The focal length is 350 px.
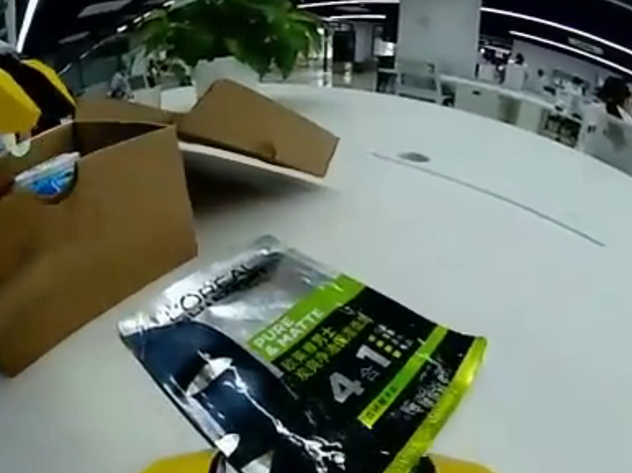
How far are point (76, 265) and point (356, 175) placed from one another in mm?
274

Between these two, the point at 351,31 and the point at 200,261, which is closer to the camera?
the point at 200,261

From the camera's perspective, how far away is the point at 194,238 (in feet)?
0.718

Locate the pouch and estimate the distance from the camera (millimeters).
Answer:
(303, 375), 141 millimeters

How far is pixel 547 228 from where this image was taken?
279mm

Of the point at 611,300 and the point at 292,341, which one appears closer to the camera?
the point at 292,341

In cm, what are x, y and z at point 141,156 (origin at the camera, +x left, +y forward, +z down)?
(9.5, 17.1, -4.8)

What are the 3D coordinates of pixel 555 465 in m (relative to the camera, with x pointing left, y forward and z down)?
(-0.102, 0.095, 0.090)

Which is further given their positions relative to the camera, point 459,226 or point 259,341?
point 459,226

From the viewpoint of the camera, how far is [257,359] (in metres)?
0.148

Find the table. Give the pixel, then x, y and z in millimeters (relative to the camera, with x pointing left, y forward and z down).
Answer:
(565, 318), at (-159, 173, 45)

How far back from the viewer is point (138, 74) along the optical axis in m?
4.633

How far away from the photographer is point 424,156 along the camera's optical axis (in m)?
0.434

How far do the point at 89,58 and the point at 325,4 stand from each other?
4.325 meters

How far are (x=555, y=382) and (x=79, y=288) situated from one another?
0.854ft

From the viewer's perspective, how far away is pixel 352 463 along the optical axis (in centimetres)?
10.5

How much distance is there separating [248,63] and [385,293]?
55.8 cm

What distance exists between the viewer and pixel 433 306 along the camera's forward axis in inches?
7.22

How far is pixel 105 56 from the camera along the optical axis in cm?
485.8
